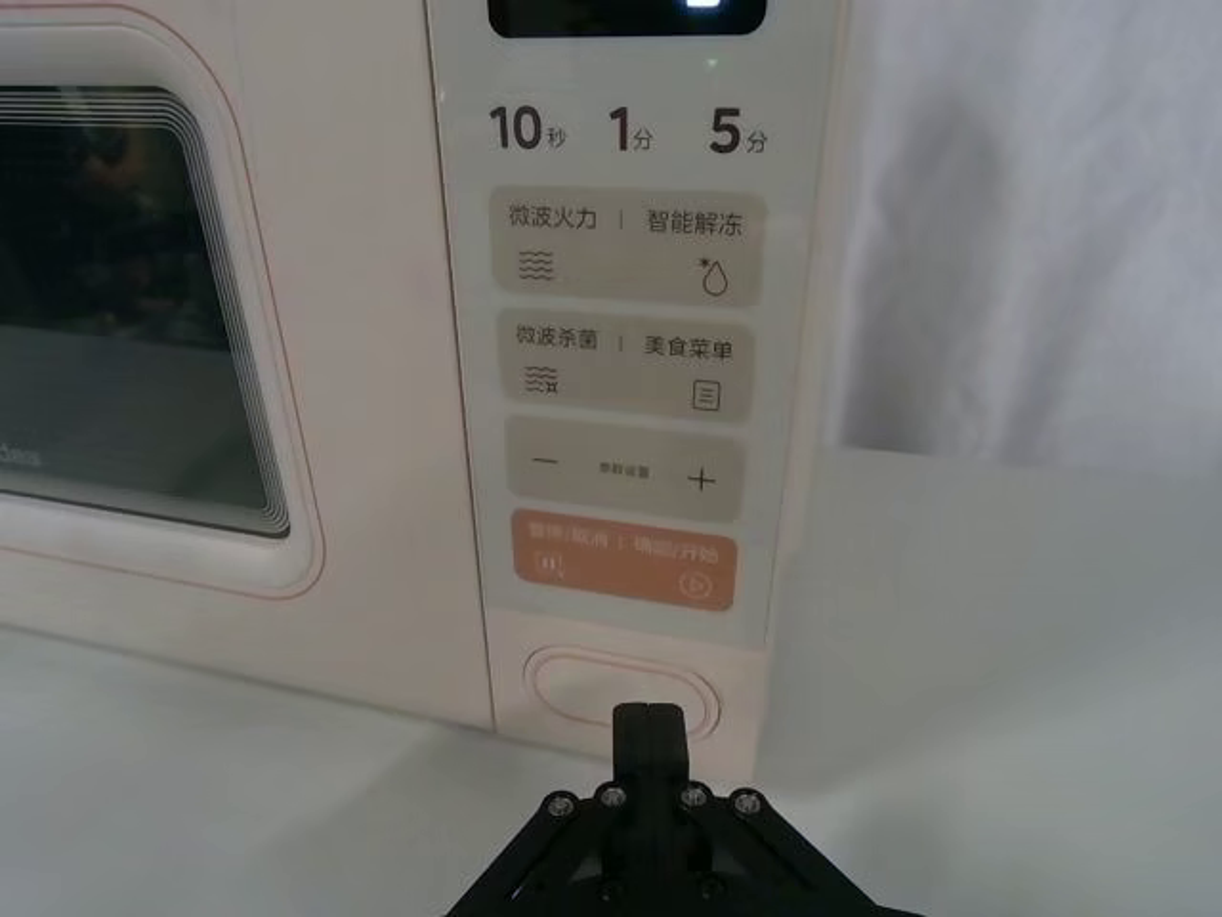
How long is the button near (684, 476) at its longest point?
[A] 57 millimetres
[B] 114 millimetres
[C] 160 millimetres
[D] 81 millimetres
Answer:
A
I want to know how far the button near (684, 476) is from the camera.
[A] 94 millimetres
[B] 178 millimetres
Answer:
B
